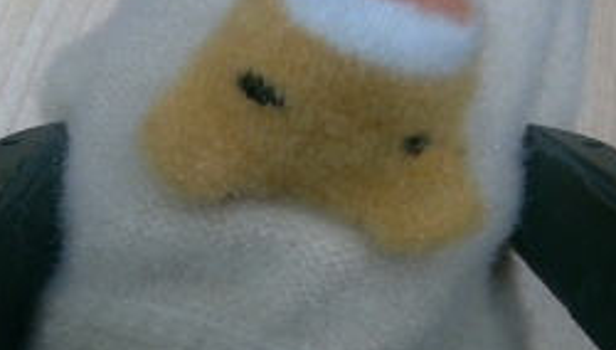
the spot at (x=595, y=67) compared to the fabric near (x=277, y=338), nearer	The fabric near (x=277, y=338).
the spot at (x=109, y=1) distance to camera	12 centimetres.
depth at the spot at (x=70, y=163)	8 centimetres.
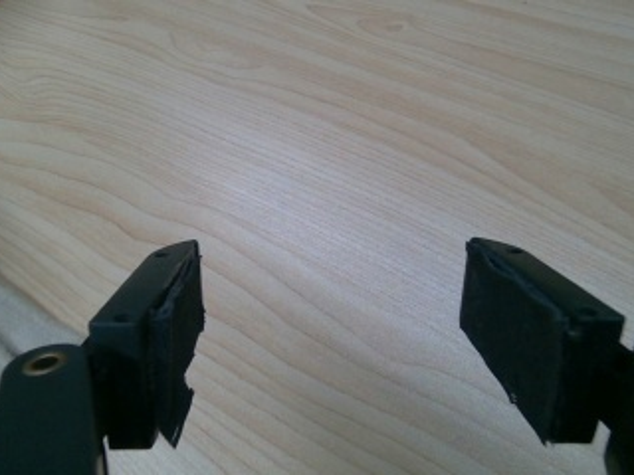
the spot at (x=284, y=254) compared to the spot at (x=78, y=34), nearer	The spot at (x=284, y=254).
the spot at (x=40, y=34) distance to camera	30 centimetres.
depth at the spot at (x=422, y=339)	17 centimetres.
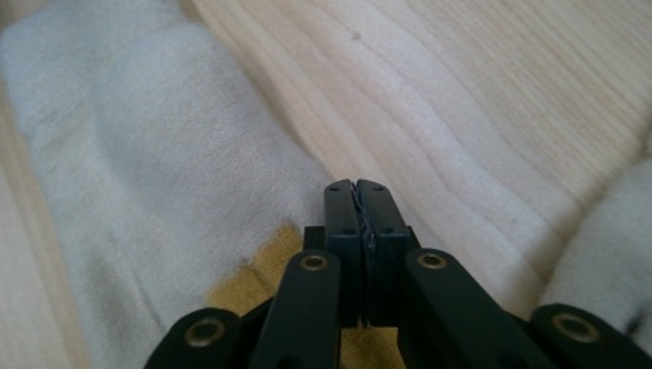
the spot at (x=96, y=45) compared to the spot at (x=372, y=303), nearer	The spot at (x=372, y=303).
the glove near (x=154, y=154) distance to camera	9 centimetres.
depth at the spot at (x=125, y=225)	10 centimetres.
